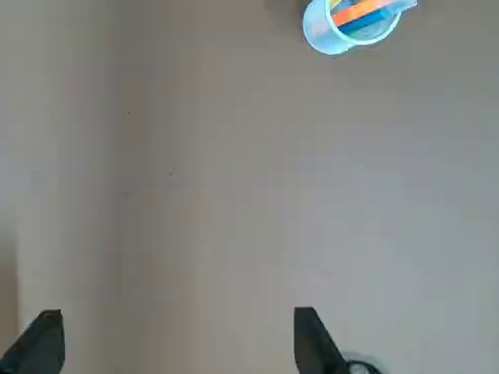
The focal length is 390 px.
**sideways + vertical offset from gripper axis to the cup @ (354, 10)
Reply in plain English.**
Move 7.3 inches to the right and 8.3 inches up to align with the cup @ (354, 10).

